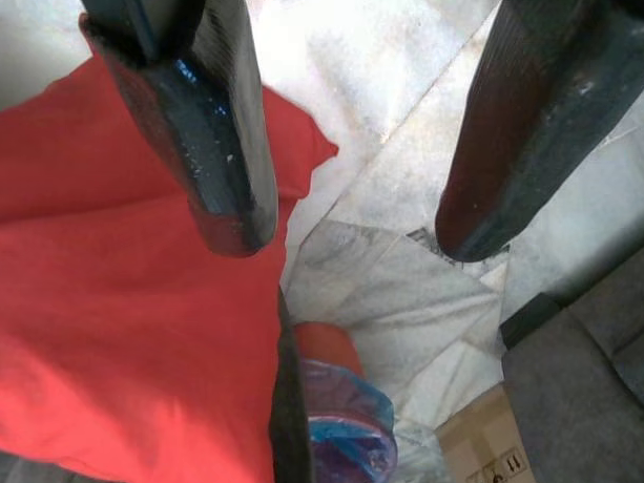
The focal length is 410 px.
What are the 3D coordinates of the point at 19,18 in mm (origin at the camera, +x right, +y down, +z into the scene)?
(-408, -302, 560)

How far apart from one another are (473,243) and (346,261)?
70.9 cm

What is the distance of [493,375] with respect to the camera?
0.986 m

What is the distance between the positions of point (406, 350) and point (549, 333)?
0.295m

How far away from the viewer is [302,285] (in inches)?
32.26

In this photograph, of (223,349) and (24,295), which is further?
(223,349)

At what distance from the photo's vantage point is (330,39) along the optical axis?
595 mm

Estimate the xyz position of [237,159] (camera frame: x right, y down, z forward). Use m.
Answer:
(-0.013, -0.012, 0.063)

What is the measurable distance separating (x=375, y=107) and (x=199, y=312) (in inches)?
18.36

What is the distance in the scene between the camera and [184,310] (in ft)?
0.968

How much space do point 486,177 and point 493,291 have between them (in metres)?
0.853

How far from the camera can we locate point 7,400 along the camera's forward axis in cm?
21.9

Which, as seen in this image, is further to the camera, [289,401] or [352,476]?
[352,476]

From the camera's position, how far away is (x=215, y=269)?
34.2cm

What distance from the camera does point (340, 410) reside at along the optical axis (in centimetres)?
64.6

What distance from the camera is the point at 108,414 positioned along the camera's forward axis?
9.36 inches

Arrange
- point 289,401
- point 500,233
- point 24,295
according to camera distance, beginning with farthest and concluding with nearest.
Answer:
1. point 289,401
2. point 24,295
3. point 500,233

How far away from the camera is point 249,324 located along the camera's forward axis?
13.10 inches

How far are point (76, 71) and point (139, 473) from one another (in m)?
0.423

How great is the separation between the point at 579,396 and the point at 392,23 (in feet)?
2.191

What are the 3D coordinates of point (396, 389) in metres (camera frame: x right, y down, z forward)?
(0.180, 0.359, 0.993)

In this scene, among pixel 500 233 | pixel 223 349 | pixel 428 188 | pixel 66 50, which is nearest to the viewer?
pixel 500 233

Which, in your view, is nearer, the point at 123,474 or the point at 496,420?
the point at 123,474
